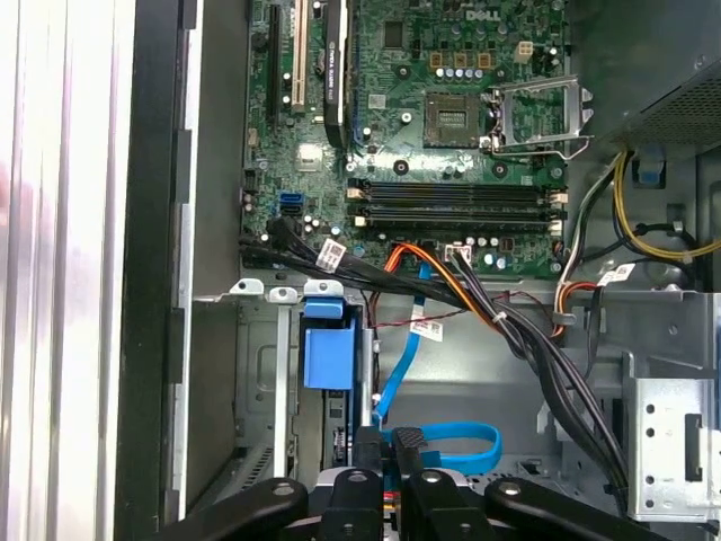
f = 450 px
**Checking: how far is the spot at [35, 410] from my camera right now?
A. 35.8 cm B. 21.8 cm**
A

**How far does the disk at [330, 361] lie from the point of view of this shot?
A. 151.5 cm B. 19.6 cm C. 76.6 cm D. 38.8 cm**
B

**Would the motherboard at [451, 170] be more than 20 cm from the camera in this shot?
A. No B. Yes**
B

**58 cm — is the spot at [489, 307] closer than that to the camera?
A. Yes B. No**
A

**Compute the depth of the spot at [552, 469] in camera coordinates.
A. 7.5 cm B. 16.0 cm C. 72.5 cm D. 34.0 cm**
D

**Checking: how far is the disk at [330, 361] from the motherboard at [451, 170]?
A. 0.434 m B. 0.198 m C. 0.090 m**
B

